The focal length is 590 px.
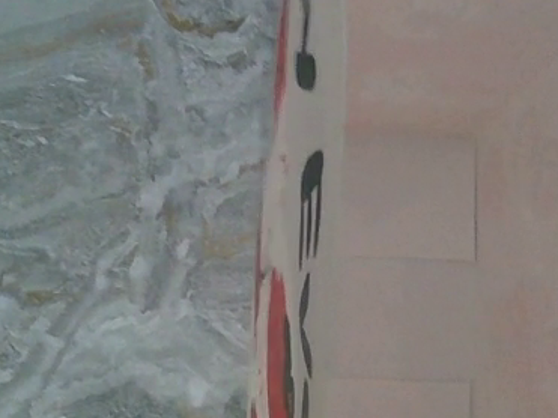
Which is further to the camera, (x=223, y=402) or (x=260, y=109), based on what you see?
(x=260, y=109)

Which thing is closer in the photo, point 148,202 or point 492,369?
point 492,369

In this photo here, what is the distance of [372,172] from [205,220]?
95 millimetres

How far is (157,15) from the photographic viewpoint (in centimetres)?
34.1

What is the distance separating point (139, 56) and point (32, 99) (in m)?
0.06

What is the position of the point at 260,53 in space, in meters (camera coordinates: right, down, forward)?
(-0.010, -0.086, 0.338)

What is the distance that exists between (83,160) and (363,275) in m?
0.16

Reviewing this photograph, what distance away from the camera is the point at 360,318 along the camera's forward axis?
31.1 cm

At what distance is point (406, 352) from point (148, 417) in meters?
0.14

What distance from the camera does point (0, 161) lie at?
1.064 feet

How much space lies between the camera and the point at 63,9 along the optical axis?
1.120 feet

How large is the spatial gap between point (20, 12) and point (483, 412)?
13.20 inches

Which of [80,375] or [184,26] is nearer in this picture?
[80,375]

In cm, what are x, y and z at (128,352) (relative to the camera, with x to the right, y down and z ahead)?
(-7.9, 7.6, 30.6)

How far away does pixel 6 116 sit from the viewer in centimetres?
32.9

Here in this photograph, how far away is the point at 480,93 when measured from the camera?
28.1 centimetres

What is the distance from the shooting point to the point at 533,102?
26.5 centimetres

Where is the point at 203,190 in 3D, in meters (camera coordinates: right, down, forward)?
(-0.041, -0.010, 0.323)

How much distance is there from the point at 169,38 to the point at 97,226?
4.43 inches

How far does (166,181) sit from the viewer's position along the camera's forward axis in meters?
0.32

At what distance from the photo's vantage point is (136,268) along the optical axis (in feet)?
1.03
